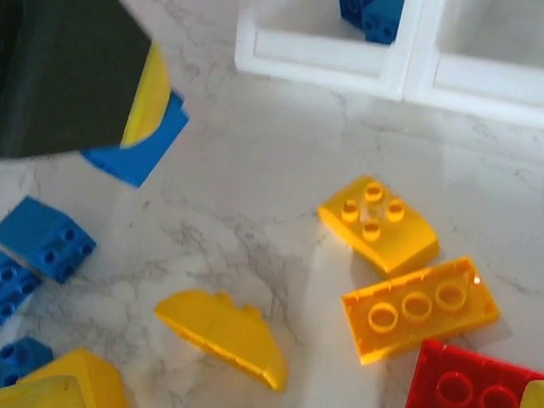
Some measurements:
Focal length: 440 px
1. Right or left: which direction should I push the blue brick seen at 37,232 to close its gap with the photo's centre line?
right
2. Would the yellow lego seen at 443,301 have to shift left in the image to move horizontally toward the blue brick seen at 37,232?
yes
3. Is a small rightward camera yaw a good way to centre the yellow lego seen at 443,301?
yes
